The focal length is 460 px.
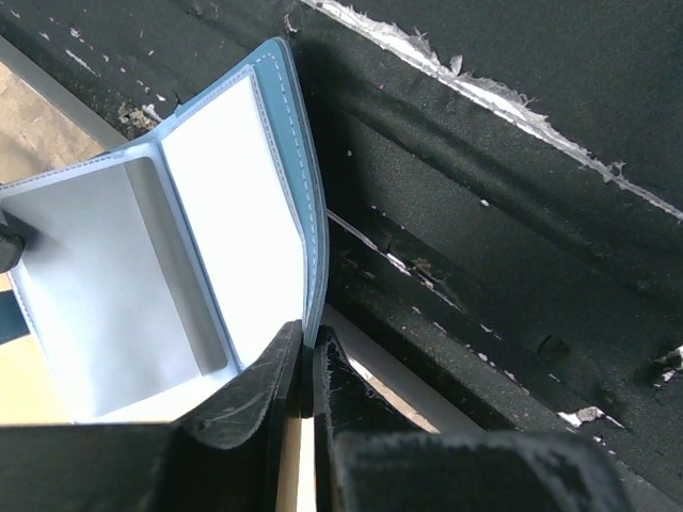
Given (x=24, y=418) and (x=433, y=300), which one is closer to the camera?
(x=433, y=300)

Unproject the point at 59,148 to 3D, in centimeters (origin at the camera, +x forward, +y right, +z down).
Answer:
(20.3, -12.7, -4.8)

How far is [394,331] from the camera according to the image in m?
0.146

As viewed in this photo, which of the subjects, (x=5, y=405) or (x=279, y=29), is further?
(x=5, y=405)

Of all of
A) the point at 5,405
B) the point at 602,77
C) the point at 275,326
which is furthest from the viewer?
the point at 5,405

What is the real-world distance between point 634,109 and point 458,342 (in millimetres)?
74

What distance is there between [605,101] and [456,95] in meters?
0.033

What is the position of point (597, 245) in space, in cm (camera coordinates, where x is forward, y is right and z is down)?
(11.1, 6.2, -0.2)

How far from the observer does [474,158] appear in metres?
0.119

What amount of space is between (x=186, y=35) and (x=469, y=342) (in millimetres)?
134

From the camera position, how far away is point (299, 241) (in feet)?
0.433

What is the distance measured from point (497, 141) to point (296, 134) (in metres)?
0.052

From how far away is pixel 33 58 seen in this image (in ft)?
0.647

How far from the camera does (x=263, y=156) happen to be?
0.436 feet

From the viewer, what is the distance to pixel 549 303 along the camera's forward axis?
0.394 ft

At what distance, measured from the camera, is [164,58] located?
0.521ft

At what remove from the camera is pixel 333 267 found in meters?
0.149

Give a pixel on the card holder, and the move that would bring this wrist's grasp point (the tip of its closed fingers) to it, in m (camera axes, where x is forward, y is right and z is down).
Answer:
(195,245), offset (0.019, -0.043, -0.029)
